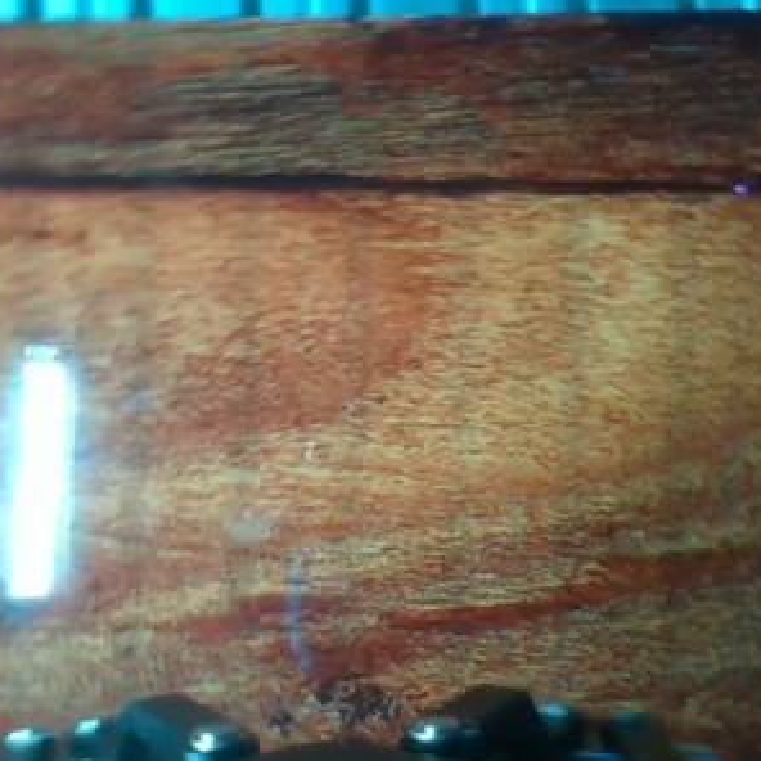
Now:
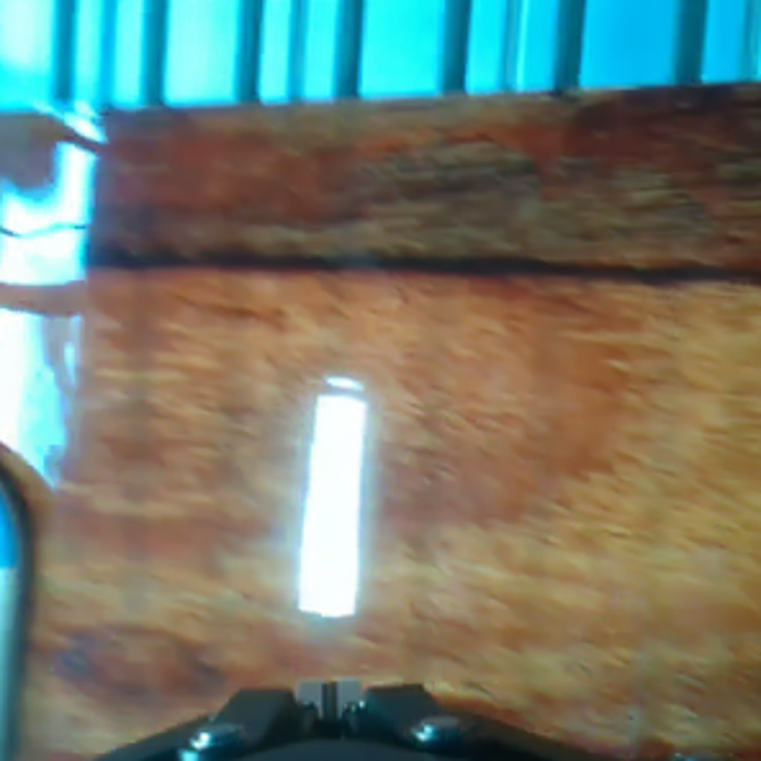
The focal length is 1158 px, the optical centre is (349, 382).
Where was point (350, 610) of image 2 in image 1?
[168, 524]
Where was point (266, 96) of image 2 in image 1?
[50, 14]
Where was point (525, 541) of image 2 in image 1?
[344, 439]
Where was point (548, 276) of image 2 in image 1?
[353, 189]
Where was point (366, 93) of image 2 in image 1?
[160, 14]
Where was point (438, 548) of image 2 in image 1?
[258, 455]
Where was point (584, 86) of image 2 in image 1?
[376, 14]
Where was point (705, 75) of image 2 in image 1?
[483, 8]
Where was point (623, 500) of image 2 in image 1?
[433, 393]
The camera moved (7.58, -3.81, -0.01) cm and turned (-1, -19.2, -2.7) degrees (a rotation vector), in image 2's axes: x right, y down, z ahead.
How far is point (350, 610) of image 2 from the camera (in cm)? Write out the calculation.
Match in image 1: (168, 524)
Lens distortion: small
Without the rotation = (168, 524) rotated by (1, 19.2, 2.7) degrees = (554, 504)
Shift in x = 554 - 350 = 204 px
Pixels from centre = 554 - 349 = 205 px
Depth = (focal length × move right - pixels from centre × move ahead) / shift = (1158 × 7.58 - 205 × (-0.01)) / 204 = (8777.64 - (-2.05)) / 204 = 8779.69 / 204 = 43.0 cm
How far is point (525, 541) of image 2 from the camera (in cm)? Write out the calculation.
Match in image 1: (344, 439)
Lens distortion: small
Without the rotation = (344, 439) rotated by (1, 19.2, 2.7) degrees = (744, 430)
Shift in x = 744 - 525 = 219 px
Pixels from centre = 744 - 349 = 395 px
Depth = (focal length × move right - pixels from centre × move ahead) / shift = (1158 × 7.58 - 395 × (-0.01)) / 219 = (8777.64 - (-3.95)) / 219 = 8781.59 / 219 = 40.1 cm
